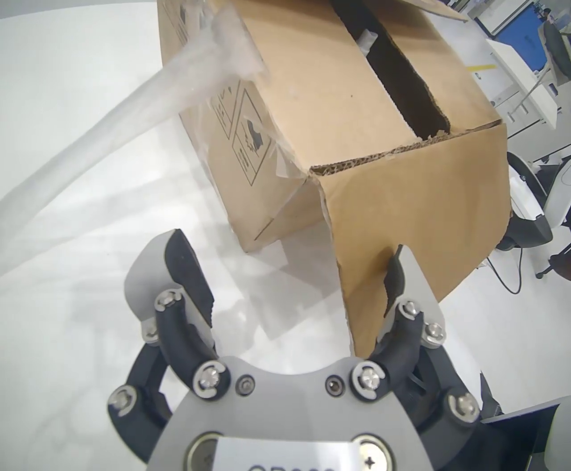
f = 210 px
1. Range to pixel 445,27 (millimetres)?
2763 mm
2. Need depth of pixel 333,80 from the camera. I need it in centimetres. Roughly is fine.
12 cm
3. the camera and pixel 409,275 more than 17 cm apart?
no
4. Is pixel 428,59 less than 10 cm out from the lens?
no
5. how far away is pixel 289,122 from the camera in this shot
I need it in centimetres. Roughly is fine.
10 cm
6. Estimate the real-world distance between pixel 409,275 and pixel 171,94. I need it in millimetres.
142 mm
